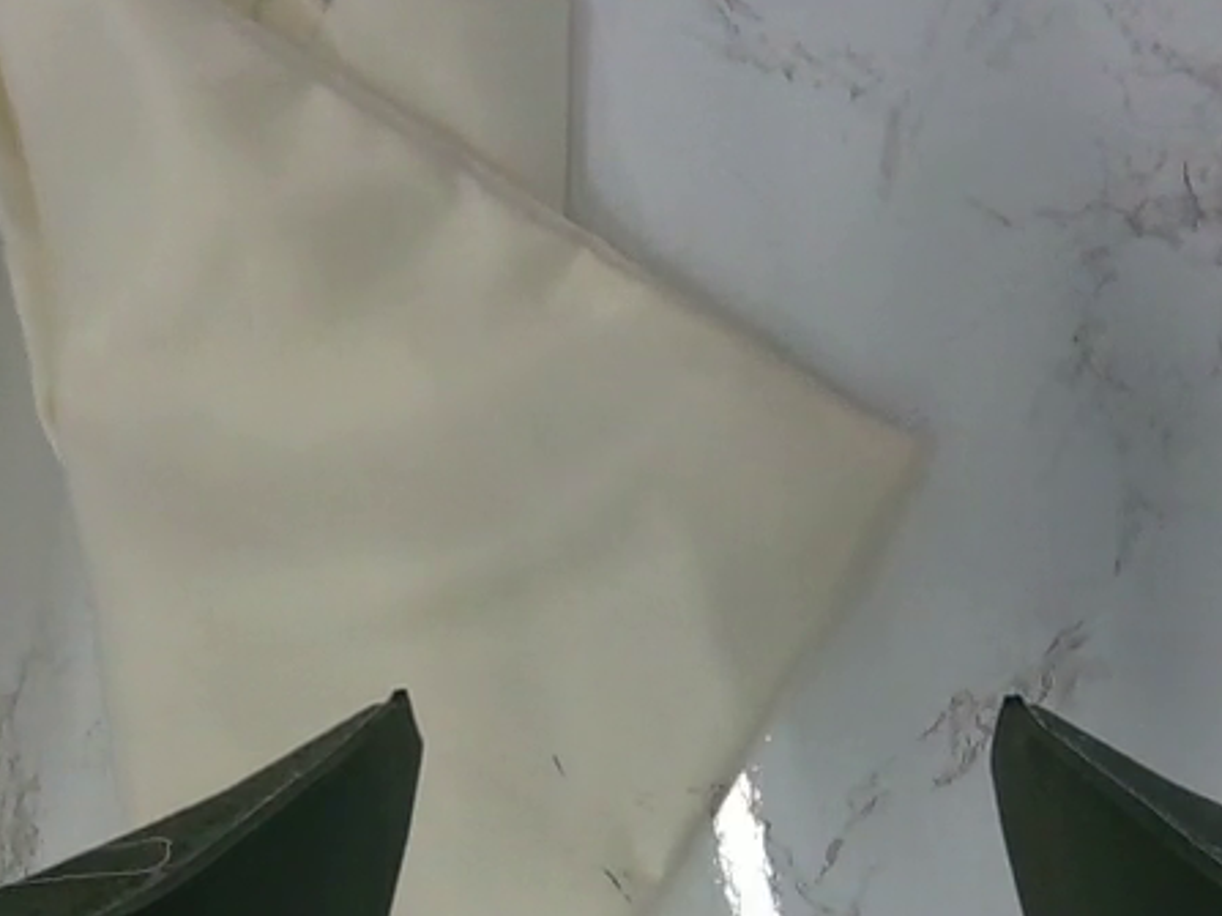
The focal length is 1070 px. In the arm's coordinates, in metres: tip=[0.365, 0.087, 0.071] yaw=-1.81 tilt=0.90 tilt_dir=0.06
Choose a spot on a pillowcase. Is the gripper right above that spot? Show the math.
Pillowcase: at (395, 468)
Going straight down, the gripper lands at: (815, 681)
Offset right in the image ≈ -0.080 m
Offset up in the image ≈ 0.042 m
Image right, in the arm's axes = (cos(yaw), sin(yaw)) = (cos(-1.81), sin(-1.81)) = (-0.237, -0.972)
Image up, in the arm's axes = (-sin(yaw), cos(yaw)) = (0.972, -0.237)
Move = offset right × image right + offset up × image up = -0.080 × (-0.237, -0.972) + 0.042 × (0.972, -0.237) = (0.060, 0.068) m
Target = tip + move = (0.365, 0.087) + (0.060, 0.068) = (0.425, 0.155) m
Length of the move = √(0.060² + 0.068²) = 0.091 m
Lined up (within 0.02 m)? 0.091 ≥ 0.02, so no
